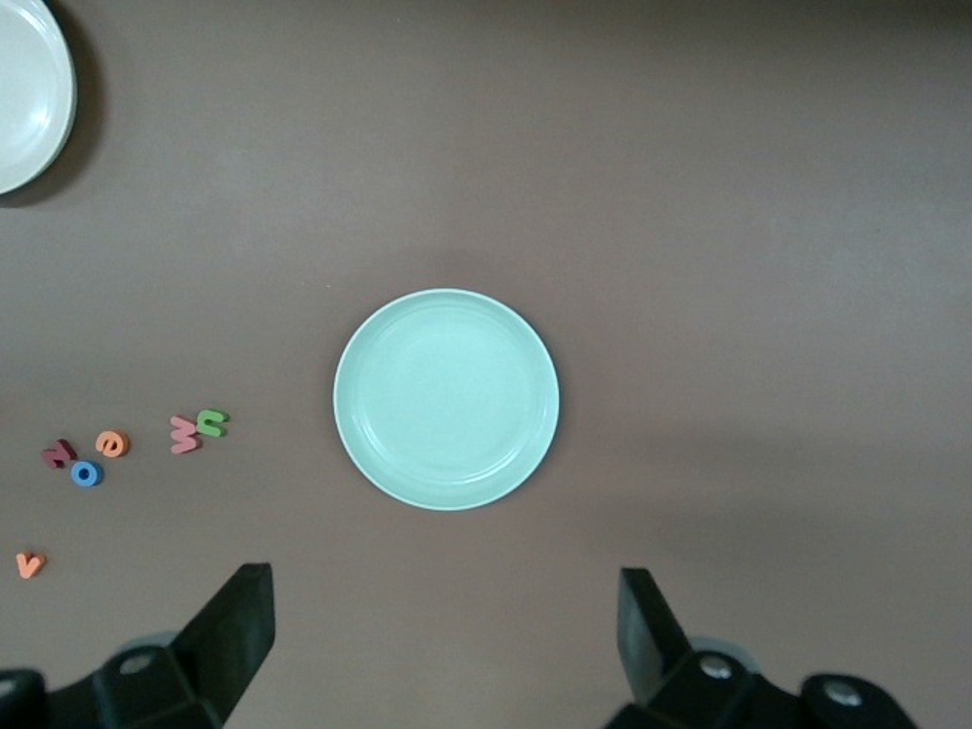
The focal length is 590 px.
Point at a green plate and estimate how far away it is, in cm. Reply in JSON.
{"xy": [448, 398], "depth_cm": 53.8}
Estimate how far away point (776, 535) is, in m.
0.55
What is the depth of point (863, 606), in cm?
55.3
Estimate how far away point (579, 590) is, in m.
0.56
